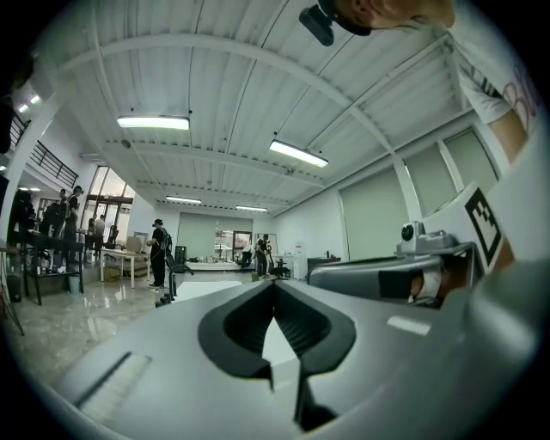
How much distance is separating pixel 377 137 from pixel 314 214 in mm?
2583

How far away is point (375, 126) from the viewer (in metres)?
1.448

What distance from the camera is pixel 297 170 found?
2.902 meters

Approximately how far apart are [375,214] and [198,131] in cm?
370.9

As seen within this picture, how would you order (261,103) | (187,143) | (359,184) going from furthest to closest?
(359,184)
(187,143)
(261,103)

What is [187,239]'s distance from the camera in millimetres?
4404

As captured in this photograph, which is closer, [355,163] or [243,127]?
[243,127]

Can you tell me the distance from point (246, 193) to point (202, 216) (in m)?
2.102

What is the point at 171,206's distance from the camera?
14.072 ft

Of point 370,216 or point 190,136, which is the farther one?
point 370,216

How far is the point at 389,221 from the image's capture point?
6.704 ft

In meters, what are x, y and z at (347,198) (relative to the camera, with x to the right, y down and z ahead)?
(1.864, -0.546, 2.983)

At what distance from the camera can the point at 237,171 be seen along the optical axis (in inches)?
115.31

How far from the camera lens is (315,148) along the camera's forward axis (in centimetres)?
217.9

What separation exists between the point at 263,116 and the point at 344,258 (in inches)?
127.42

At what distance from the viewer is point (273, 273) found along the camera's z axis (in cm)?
353.2

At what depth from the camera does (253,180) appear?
337.9 centimetres

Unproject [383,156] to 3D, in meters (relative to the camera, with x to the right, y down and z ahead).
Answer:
(2.279, -1.305, 2.046)

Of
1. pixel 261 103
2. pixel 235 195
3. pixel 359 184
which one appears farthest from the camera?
pixel 235 195

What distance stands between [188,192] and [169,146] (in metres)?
1.942

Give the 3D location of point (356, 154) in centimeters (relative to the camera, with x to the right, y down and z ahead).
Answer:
(168.9, -134.3, 222.3)

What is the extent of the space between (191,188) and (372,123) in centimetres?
464.0

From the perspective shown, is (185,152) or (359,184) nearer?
(185,152)
